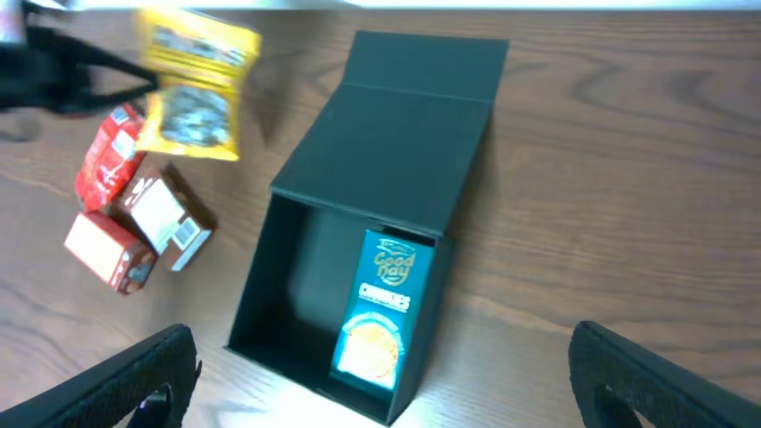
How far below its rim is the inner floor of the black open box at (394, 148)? 7.8 cm.
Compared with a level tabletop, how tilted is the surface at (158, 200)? 2°.
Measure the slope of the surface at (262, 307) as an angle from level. 88°.
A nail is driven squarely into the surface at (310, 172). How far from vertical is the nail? 27°.
